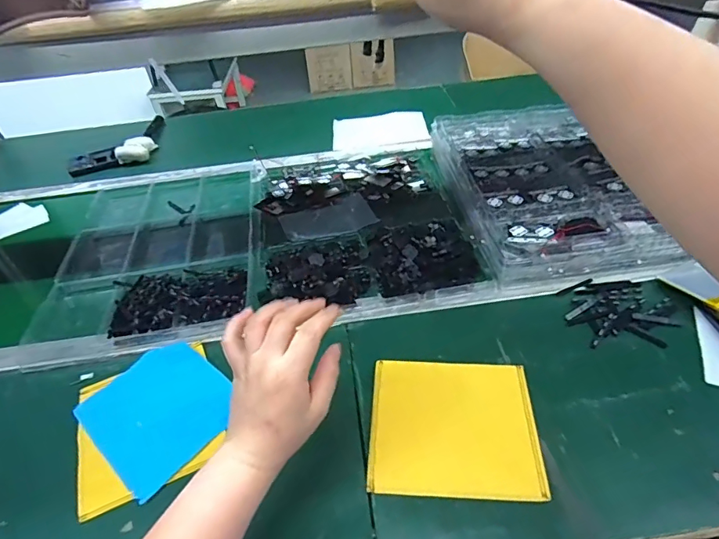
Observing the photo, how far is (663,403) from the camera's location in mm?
487

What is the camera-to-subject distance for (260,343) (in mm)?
374

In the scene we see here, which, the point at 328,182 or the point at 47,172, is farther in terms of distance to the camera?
the point at 47,172

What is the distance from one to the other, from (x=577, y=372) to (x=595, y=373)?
0.062 ft

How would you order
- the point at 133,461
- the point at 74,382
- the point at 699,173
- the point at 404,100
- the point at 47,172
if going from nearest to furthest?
the point at 699,173 < the point at 133,461 < the point at 74,382 < the point at 404,100 < the point at 47,172

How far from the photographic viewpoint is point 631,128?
271 mm

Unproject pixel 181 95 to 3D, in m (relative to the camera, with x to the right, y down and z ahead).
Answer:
(-0.958, -0.937, 2.436)

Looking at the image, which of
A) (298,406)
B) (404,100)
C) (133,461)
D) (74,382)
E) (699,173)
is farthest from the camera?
(404,100)

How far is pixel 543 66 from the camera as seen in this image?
0.288 meters

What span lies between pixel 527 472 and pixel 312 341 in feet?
0.850

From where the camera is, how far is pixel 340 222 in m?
0.747

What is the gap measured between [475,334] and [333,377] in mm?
263

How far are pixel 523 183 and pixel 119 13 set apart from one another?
1.912 ft

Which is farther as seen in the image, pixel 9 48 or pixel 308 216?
pixel 308 216

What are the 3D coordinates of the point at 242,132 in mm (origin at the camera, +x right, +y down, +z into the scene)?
(-270, -315, 1044)

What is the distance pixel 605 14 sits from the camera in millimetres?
258

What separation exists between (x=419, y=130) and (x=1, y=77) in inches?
29.58

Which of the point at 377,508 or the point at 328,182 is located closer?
the point at 377,508

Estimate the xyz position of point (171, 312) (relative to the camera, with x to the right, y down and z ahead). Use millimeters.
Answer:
(-256, 59, 617)

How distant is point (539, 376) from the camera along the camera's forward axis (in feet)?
1.705

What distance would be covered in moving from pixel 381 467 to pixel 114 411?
315mm

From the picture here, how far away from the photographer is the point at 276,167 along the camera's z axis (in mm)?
910

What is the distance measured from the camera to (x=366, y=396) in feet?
1.710
